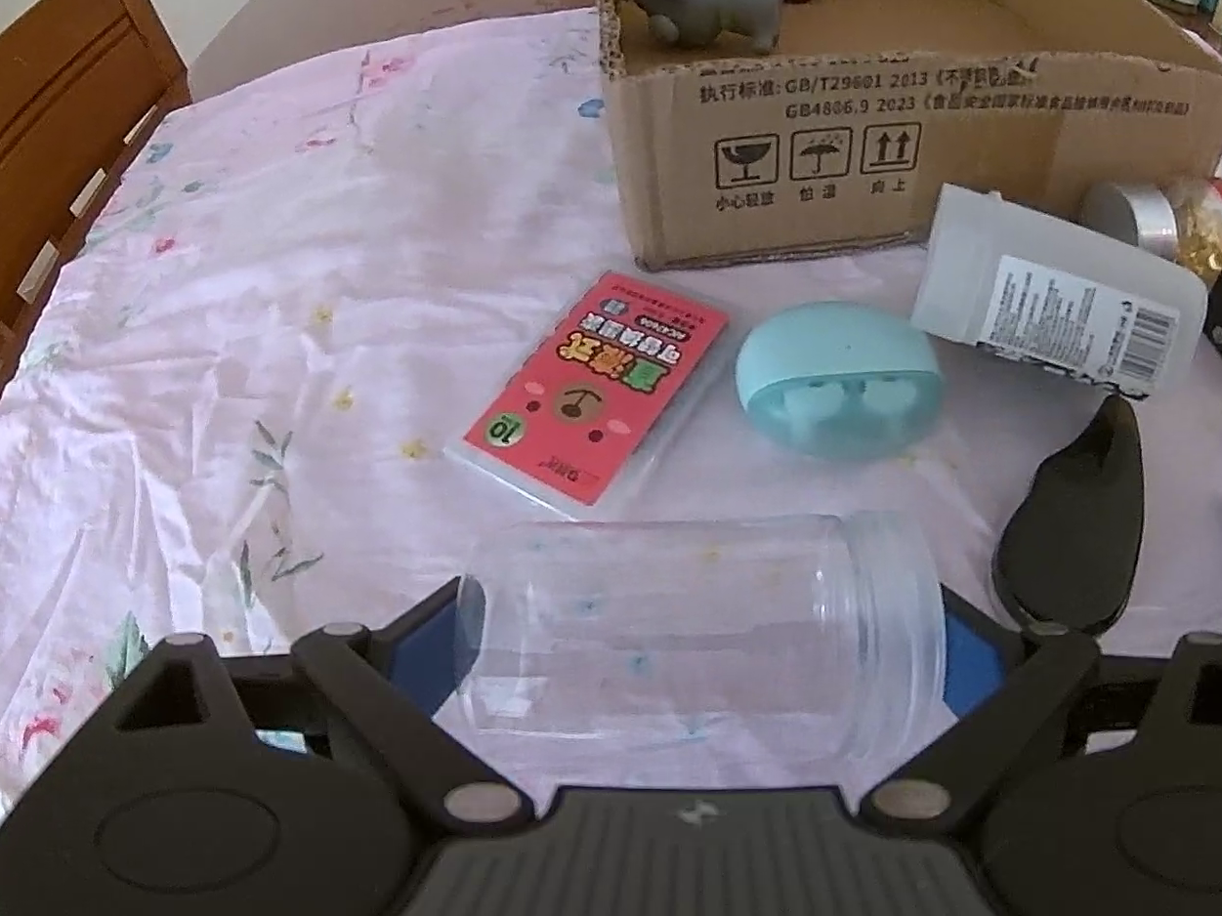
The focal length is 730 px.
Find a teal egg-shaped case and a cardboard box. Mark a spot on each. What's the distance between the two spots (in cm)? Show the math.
Teal egg-shaped case: at (838, 381), depth ≈ 19.2 cm
Cardboard box: at (902, 151), depth ≈ 21.9 cm
Gap across the image ≈ 8.2 cm
Depth gap = 21.9 - 19.2 = 2.7 cm
Total distance = √(gap across the image² + depth gap²) = √(8.2² + 2.7²) = 8.6 cm
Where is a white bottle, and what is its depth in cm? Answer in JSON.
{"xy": [1058, 308], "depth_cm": 17.4}
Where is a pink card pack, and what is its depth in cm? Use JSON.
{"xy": [589, 386], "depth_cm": 20.6}
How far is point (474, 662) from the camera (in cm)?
12.7
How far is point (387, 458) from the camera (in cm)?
20.0
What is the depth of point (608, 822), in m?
0.06
